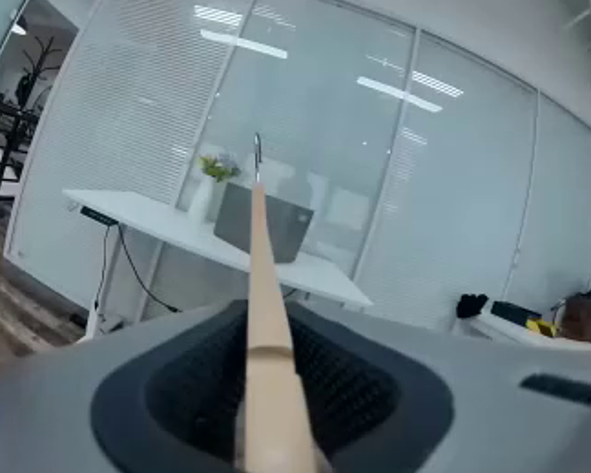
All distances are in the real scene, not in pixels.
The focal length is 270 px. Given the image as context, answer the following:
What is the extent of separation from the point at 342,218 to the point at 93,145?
1.54 m

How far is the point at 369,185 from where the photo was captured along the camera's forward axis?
1.56 meters

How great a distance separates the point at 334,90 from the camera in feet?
4.78

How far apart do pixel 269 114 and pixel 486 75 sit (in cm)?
161.0

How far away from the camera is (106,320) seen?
1.39 meters

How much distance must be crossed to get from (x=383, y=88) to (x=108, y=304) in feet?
6.96

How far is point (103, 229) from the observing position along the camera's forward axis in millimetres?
1400

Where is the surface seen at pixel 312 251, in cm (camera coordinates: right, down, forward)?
(9.7, 8.3, 156.5)

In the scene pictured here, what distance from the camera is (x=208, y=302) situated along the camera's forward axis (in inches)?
60.30

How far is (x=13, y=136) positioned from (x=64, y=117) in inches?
36.56

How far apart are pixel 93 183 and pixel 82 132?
13.36 inches

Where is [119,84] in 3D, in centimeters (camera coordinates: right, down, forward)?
(-107.5, -88.3, 129.4)

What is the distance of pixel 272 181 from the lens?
1485 millimetres

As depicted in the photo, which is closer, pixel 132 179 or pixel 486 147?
pixel 132 179

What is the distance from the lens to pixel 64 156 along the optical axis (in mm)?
1307

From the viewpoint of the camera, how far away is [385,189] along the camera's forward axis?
5.140 ft

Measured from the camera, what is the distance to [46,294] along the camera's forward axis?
52.57 inches

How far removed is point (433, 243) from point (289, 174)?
3.210ft

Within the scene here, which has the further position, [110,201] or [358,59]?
[358,59]

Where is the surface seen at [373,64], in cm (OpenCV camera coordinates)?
(51.0, -103.4, 146.6)

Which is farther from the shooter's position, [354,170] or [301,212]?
[354,170]

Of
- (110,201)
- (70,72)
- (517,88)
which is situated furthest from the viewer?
(517,88)

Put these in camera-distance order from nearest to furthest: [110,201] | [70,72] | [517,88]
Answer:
[110,201], [70,72], [517,88]
